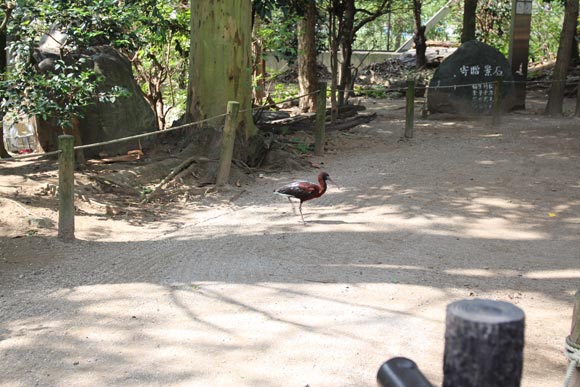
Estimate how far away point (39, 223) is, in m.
5.988
